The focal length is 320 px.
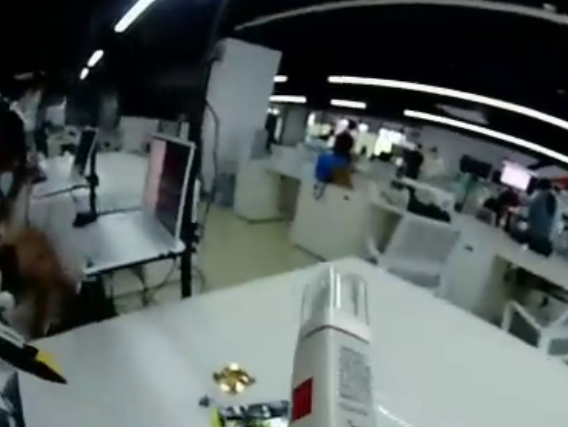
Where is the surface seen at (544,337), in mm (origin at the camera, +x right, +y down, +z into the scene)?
(1343, 580, 1187)

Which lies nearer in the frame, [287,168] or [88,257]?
[88,257]

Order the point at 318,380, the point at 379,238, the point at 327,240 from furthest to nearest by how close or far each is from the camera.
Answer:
the point at 327,240
the point at 379,238
the point at 318,380

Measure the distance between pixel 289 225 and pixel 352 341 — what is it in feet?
13.001

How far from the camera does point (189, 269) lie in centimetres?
95.2

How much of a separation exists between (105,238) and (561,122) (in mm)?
5420

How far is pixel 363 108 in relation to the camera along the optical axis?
5.536 m

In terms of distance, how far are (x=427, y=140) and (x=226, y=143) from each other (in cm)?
345.8

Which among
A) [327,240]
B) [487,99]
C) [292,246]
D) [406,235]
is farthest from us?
[487,99]

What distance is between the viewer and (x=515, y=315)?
1.422 metres

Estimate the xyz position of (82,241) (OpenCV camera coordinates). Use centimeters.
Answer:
(-53.8, 4.2, 74.0)

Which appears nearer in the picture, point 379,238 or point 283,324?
point 283,324

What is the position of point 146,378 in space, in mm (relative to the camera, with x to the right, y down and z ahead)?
(-262, 279, 495)

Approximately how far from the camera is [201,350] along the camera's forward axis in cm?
59.7

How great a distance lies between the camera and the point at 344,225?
2820mm

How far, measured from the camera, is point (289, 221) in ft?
13.760

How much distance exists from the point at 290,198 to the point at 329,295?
3.981 metres

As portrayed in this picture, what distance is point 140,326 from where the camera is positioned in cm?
64.3

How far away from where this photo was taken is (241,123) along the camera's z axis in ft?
15.747

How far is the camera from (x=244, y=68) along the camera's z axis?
466.4 centimetres

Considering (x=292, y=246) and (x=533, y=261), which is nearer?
(x=533, y=261)

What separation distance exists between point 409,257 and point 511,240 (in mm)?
1570

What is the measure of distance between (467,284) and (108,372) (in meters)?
2.281
